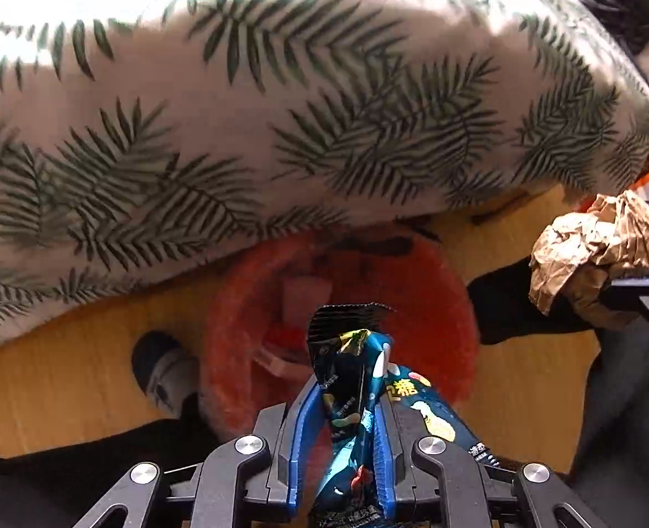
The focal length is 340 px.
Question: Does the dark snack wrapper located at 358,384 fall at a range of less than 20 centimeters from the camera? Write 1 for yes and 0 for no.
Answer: 1

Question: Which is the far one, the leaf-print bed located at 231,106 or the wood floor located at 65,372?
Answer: the wood floor

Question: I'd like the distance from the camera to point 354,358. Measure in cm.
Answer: 10.5 centimeters

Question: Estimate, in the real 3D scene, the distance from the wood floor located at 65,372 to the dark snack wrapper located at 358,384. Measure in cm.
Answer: 67.7 centimeters

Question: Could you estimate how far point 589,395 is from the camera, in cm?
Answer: 23.5 centimeters

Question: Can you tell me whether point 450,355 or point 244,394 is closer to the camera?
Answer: point 244,394

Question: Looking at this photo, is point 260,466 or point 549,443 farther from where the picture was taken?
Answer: point 549,443

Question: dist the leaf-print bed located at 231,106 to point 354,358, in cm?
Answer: 13.7 centimeters

